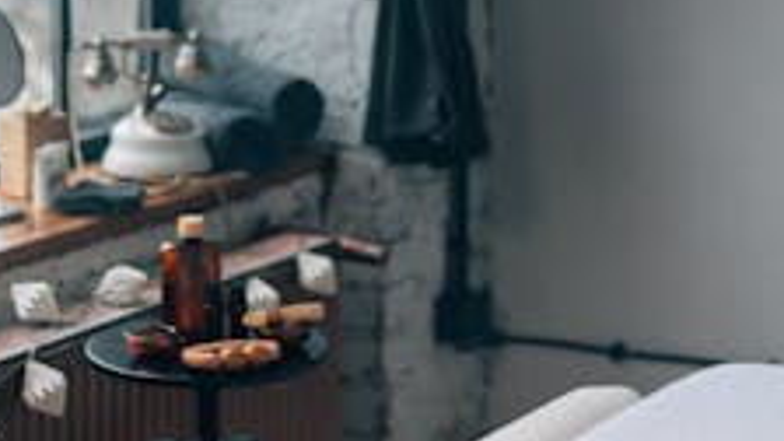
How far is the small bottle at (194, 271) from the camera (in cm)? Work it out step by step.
Opposite edges: (191, 215), (190, 344)
Real size ≈ 16.0 cm
Size in the image = √((191 - 190)² + (344 - 215)²) = 129 px
Focal length ≈ 2420 px
Depth = focal length × real size / size in the image = 2420 × 16.0 / 129 = 300.2 cm
